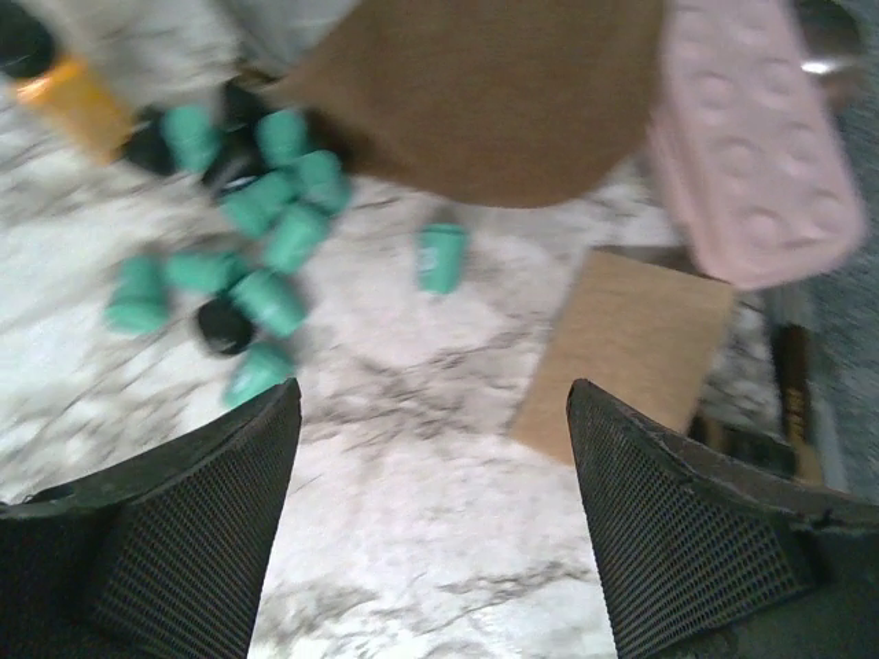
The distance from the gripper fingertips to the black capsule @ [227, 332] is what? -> approx 0.22 m
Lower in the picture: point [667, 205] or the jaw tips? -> In the picture, the jaw tips appear lower than point [667, 205].
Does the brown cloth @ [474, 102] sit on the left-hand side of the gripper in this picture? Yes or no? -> no
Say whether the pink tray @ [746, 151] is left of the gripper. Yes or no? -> no
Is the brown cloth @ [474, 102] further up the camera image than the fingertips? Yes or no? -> Yes.
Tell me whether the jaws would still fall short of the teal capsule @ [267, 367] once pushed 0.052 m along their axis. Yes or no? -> yes
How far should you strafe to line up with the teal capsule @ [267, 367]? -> Around 0.10 m left.
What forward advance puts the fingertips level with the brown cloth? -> I'd say 0.21 m.
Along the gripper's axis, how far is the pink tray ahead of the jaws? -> Still 0.23 m.
